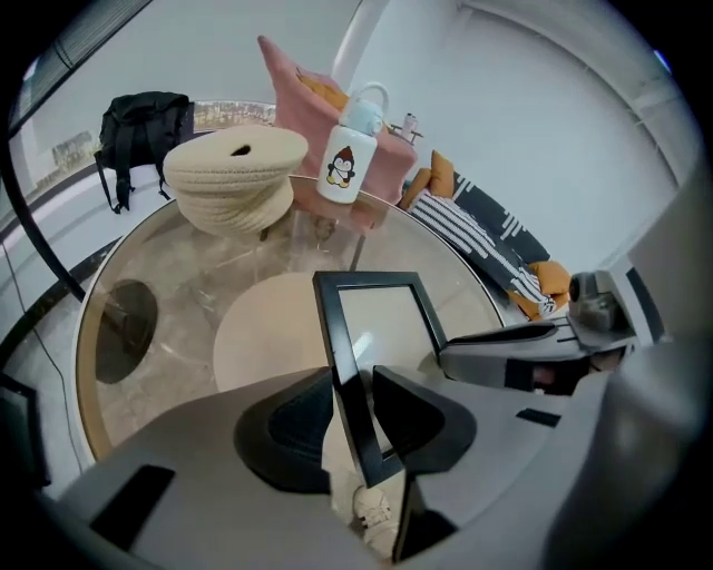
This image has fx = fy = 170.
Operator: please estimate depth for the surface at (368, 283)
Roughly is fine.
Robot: Somewhere near 0.13 m.
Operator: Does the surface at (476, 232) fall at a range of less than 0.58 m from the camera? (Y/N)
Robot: N
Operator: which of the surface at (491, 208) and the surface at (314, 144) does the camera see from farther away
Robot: It would be the surface at (491, 208).
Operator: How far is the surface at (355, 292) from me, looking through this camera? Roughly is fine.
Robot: Close to 0.12 m.
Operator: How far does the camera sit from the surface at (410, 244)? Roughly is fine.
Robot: Roughly 0.39 m.
